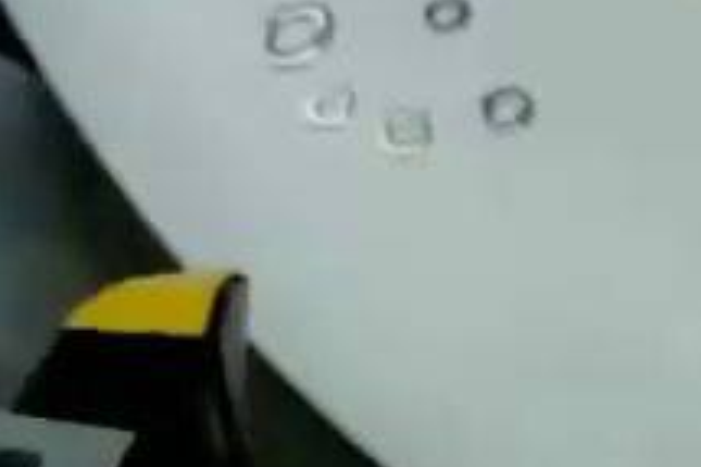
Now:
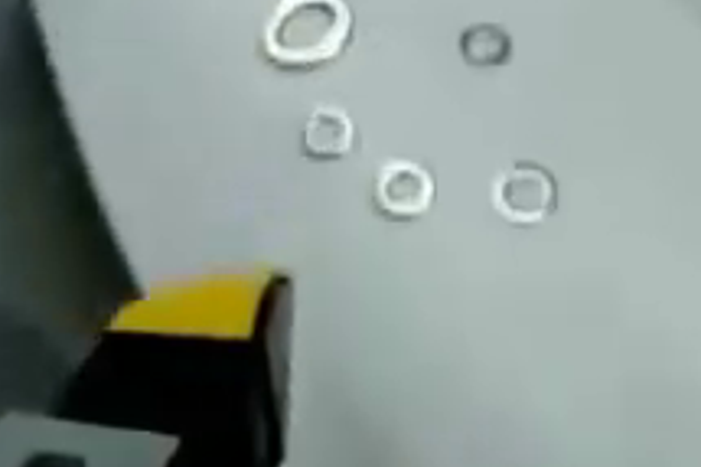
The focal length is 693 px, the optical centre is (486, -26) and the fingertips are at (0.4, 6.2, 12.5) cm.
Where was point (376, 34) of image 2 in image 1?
[355, 25]
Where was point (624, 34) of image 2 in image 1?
out of view
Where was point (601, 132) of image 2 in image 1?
[560, 56]
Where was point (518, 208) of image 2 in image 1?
[502, 122]
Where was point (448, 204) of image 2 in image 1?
[442, 136]
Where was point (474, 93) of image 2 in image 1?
[446, 50]
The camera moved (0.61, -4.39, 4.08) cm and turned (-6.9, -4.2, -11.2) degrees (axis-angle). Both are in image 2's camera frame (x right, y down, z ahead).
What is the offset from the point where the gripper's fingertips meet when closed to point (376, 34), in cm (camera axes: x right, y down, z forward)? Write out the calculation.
Match in image 1: (355, 25)
Lens distortion: small
Corrected for the turn = (355, 25) rotated by (6.9, 4.2, 11.2) degrees = (407, -79)
Shift in y = -79 − 34 = -113 px
Pixels from centre = -79 − (-26) = -53 px
Depth = (focal length × move down − pixels from centre × move ahead) / shift = (693 × (-4.39) − (-53) × 4.08) / (-113) = (-3042.27 − (-216.24)) / (-113) = -2826.03 / (-113) = 25.0 cm
Right of the camera = (x − centre x) × depth / focal length = (376 − 486) × 25.0 / 693 = -4.0 cm
Down from the camera = (y − centre y) × depth / focal length = (34 − (-26)) × 25.0 / 693 = 2.2 cm
Offset = (right, down, depth) − fingertips = (-4.0, 2.2, 25.0) − (0.4, 6.2, 12.5) = (-4.4, -4.0, 12.5) cm
Between the fingers? no
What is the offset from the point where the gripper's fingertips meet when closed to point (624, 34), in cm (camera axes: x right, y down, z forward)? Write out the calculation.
Match in image 1: out of view, so can't triangulate
Depth by eye ≈ 23.8 cm
Right of the camera = (x − centre x) × depth / focal length = (624 − 486) × 23.8 / 693 = 4.7 cm
Down from the camera = (y − centre y) × depth / focal length = (34 − (-26)) × 23.8 / 693 = 2.1 cm
Offset = (right, down, depth) − fingertips = (4.7, 2.1, 23.8) − (0.4, 6.2, 12.5) = (4.3, -4.1, 11.3) cm
Between the fingers? no
